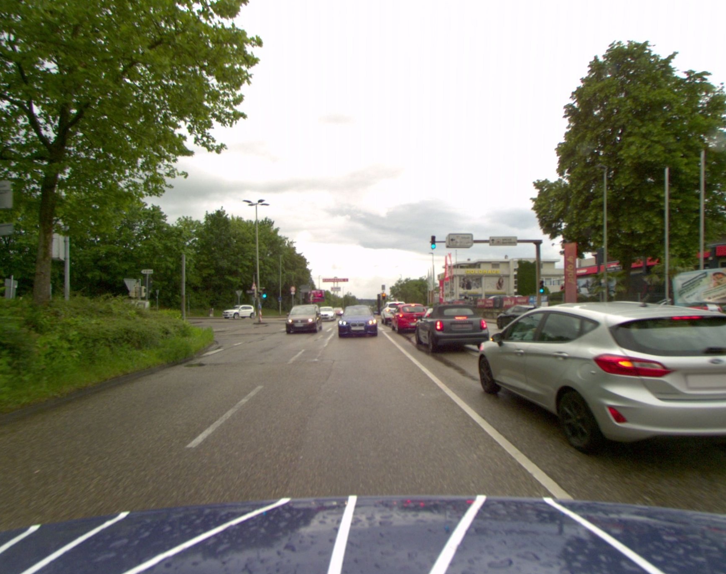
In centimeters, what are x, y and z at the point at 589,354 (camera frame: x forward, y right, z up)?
(374, 219, -66)

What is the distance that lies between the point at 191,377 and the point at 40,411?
10.6 feet

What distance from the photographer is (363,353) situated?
1250cm

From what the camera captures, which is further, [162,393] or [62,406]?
[162,393]

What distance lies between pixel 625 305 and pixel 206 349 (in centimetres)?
2710

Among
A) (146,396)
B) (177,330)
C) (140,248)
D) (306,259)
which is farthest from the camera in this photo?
(306,259)

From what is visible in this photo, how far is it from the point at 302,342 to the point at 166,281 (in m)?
35.5

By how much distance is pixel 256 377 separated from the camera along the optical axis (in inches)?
345

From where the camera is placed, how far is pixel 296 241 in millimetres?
77714

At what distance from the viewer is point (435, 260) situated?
2509 inches

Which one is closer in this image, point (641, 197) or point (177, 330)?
point (177, 330)

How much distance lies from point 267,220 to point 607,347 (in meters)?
74.9

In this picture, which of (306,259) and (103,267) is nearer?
(103,267)

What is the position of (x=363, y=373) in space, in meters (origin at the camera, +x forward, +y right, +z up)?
(8.88, -0.01, -2.06)

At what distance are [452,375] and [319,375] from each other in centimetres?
302

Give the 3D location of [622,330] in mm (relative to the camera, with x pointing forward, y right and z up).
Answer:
(3672, 2463, -420)

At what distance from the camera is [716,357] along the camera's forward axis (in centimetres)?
372

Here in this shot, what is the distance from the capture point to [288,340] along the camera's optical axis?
17772 millimetres

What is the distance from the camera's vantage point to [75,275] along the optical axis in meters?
38.4

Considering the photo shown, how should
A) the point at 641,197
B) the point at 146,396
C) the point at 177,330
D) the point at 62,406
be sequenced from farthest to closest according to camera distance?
the point at 641,197
the point at 177,330
the point at 146,396
the point at 62,406

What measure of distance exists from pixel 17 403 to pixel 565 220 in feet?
99.5

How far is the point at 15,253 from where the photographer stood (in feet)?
112

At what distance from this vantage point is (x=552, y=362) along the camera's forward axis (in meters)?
4.21
